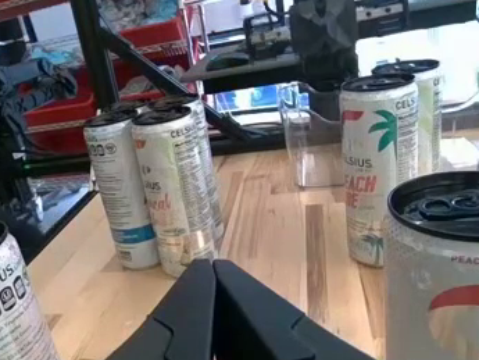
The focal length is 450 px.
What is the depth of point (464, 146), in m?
0.60
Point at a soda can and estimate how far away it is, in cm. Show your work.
Location: (163, 129)
Edge pixels: (146, 197), (206, 185)
Span in pixels = √((206 − 146)² + (197 − 185)²) = 61 px
Actual span ≈ 5.5 cm
Distance = focal length × actual span / span in pixels = 450 × 5.5 / 61 = 40.6 cm
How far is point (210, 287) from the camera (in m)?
0.09
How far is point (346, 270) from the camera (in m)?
0.40
